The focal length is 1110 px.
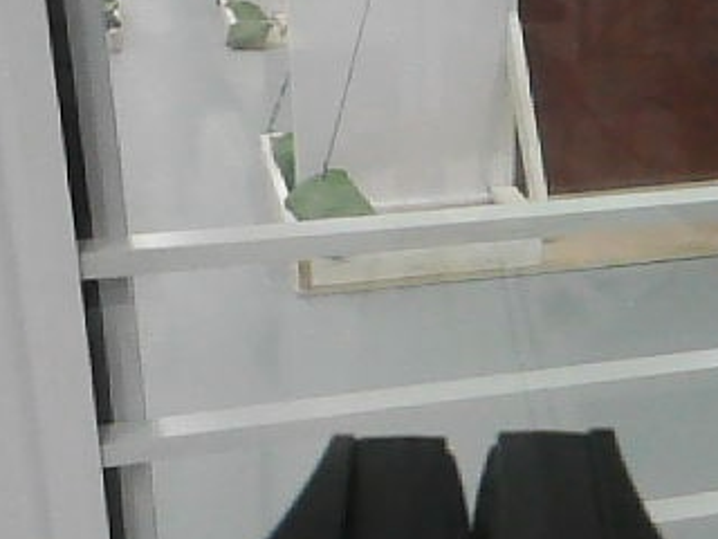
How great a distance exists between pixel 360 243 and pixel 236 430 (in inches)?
3.15

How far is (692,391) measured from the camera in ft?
1.370

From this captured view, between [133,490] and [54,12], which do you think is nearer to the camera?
[54,12]

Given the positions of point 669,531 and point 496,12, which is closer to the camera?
point 496,12

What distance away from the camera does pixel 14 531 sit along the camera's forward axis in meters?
0.386

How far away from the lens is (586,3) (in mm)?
359

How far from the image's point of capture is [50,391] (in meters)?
0.370

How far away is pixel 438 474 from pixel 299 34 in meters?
0.257

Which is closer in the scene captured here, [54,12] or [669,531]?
[54,12]

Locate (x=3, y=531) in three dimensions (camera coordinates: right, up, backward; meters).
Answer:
(-0.116, -0.086, -0.386)

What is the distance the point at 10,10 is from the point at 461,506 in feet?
0.844

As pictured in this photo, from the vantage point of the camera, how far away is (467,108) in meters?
0.365

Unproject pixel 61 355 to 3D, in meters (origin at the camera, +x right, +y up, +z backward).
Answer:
(-0.094, -0.027, -0.366)

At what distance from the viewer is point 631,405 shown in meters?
0.417

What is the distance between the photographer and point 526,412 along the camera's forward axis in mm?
414

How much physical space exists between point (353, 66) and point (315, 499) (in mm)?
263

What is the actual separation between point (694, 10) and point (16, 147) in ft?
0.724

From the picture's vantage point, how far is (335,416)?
0.396 meters

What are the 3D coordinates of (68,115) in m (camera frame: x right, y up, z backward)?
(-0.088, 0.047, -0.348)

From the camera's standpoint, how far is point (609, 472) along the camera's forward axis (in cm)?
10.5

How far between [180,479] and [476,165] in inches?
5.97
